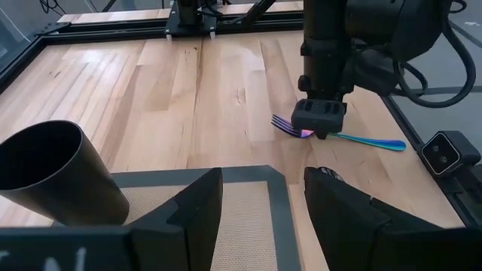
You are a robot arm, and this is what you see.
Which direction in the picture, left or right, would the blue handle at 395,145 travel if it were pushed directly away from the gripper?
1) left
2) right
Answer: 2
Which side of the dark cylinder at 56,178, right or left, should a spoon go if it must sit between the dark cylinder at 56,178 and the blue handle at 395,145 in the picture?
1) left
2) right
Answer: 2
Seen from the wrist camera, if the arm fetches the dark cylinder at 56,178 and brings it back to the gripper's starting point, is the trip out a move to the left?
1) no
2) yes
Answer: 2
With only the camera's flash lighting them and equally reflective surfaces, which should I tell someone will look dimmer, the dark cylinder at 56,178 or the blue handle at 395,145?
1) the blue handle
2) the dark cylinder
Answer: 1
